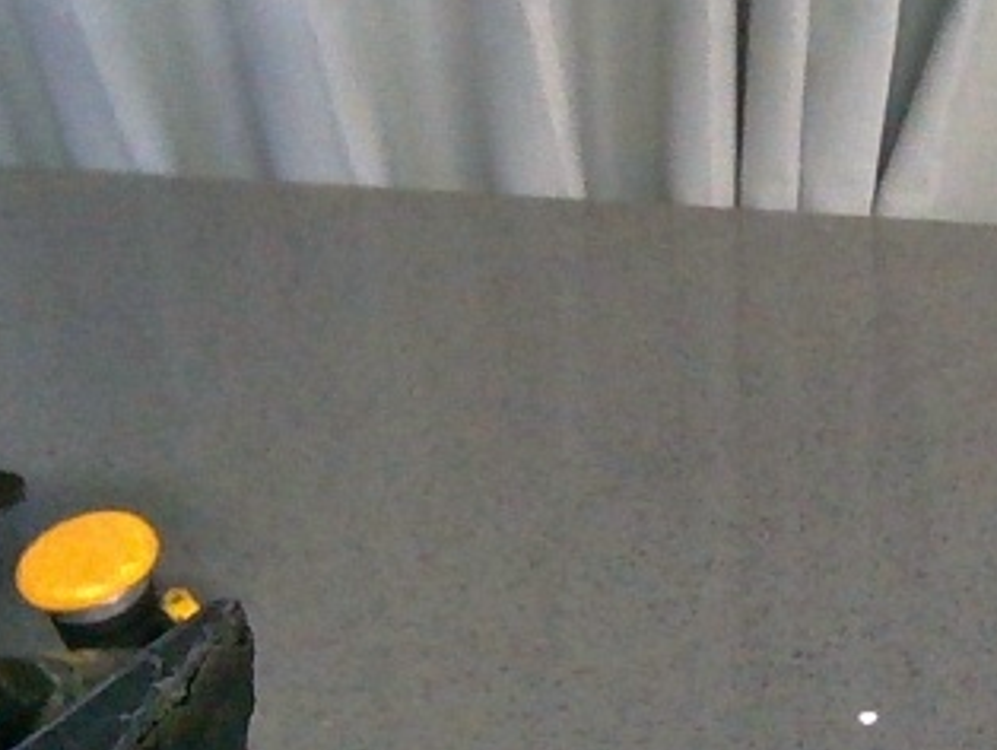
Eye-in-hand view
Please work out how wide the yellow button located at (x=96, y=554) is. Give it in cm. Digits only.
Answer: 3.8
